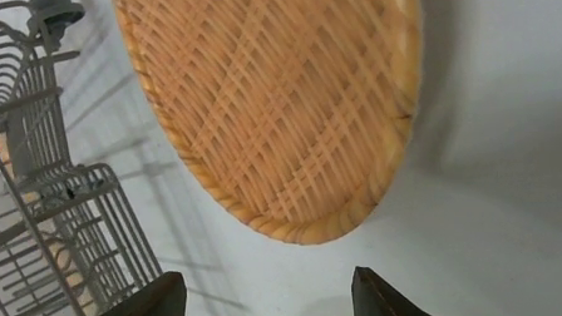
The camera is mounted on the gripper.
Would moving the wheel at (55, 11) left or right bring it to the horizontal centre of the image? right
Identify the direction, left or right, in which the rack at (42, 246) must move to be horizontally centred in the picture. right
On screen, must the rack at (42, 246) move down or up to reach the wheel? up
